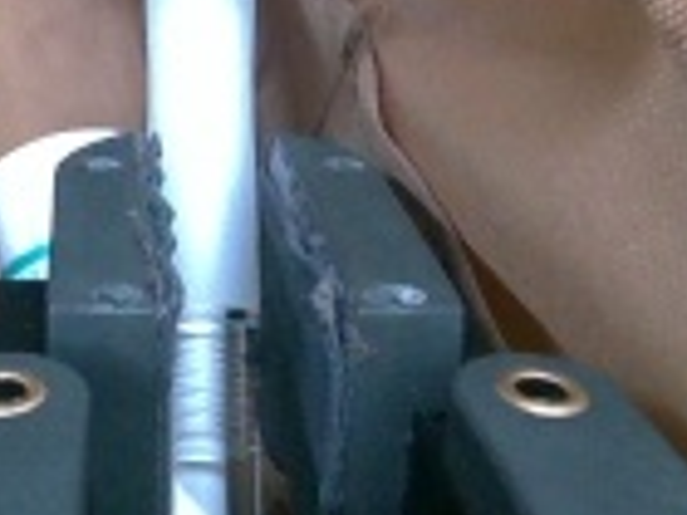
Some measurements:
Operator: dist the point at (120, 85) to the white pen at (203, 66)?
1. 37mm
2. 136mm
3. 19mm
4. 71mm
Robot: 4. 71mm
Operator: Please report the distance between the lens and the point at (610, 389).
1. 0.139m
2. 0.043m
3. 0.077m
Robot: 3. 0.077m
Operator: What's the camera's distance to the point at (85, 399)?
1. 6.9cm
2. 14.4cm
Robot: 1. 6.9cm
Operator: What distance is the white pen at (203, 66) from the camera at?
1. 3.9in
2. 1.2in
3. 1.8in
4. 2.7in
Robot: 1. 3.9in
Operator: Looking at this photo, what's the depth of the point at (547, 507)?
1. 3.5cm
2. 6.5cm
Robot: 2. 6.5cm
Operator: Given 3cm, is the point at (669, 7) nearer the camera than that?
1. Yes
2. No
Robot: 2. No
